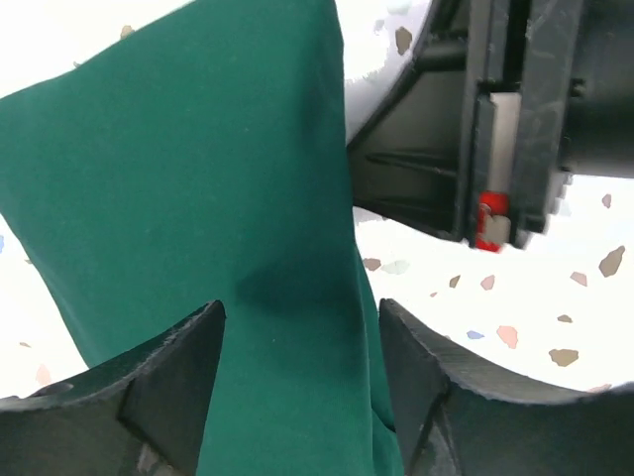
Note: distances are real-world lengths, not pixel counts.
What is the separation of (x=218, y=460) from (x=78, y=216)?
0.154 metres

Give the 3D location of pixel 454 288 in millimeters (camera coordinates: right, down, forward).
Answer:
(81, 29, 239)

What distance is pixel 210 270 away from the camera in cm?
18.9

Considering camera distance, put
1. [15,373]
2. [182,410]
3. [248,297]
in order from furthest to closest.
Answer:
[15,373]
[248,297]
[182,410]

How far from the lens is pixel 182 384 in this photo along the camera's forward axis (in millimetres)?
100

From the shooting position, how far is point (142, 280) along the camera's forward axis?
0.645ft

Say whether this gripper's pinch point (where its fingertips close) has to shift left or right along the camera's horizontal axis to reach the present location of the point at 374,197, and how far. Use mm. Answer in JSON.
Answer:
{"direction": "right", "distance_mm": 31}

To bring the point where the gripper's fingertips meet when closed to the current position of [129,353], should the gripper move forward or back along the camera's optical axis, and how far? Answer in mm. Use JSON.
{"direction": "back", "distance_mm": 56}

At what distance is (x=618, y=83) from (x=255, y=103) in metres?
0.123

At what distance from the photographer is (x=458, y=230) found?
0.132m

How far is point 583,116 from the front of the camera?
0.332 feet

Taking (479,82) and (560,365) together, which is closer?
(479,82)

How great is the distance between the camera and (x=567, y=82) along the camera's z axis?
0.093 metres

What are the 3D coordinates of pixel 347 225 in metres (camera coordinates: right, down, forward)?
(0.011, -0.007, 0.180)

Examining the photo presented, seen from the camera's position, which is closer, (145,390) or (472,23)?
(145,390)

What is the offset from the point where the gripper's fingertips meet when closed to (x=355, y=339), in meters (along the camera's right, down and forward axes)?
(0.024, 0.025, 0.046)

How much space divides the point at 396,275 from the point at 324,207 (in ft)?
0.277

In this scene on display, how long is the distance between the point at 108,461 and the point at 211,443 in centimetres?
17.2

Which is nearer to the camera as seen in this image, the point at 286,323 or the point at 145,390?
the point at 145,390

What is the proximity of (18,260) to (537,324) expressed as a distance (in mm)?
340

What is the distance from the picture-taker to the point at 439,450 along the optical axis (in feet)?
0.256

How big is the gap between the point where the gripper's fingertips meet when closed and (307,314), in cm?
4.4

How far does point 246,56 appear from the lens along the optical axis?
6.14 inches

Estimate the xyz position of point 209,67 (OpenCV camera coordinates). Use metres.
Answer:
(-0.047, -0.072, 0.159)

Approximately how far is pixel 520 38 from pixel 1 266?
0.315 metres

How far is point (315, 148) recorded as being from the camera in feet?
0.556

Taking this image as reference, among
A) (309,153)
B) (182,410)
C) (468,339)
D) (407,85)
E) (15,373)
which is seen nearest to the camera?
(182,410)
